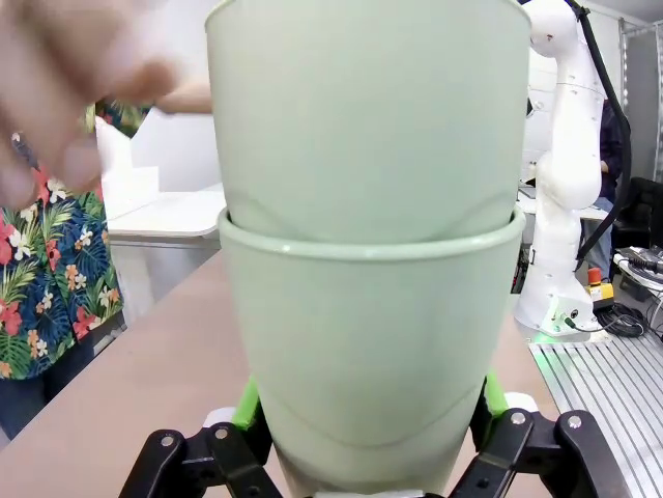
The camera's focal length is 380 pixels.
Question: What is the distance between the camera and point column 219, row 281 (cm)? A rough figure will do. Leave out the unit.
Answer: 70

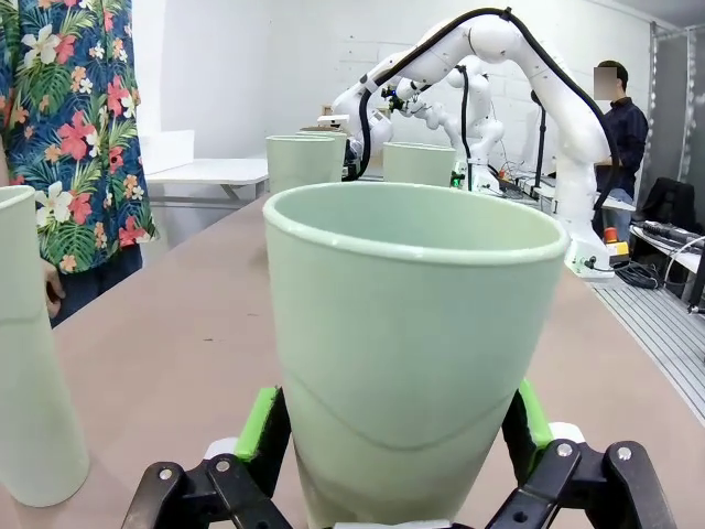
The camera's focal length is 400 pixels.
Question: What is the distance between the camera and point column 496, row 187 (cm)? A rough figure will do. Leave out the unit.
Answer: 204

